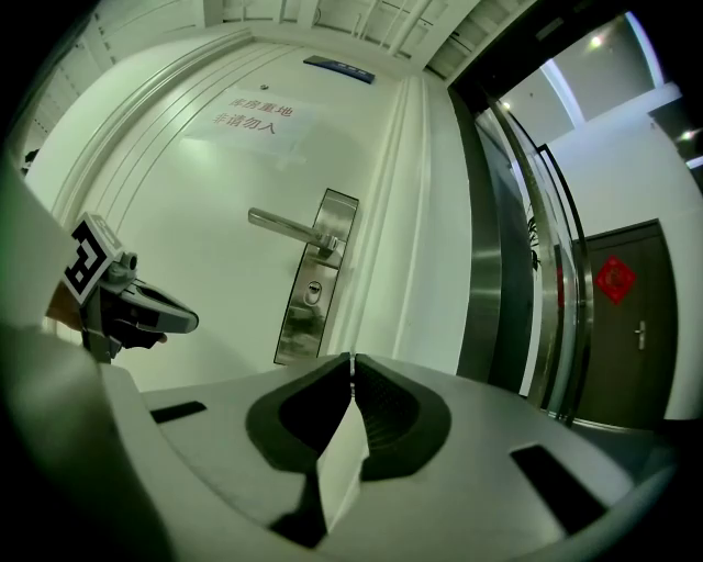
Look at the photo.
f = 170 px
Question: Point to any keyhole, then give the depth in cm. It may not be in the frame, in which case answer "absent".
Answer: (314,289), 27.0 centimetres

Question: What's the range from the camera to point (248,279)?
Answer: 25.0 centimetres

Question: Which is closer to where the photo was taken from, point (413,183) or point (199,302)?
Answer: point (199,302)

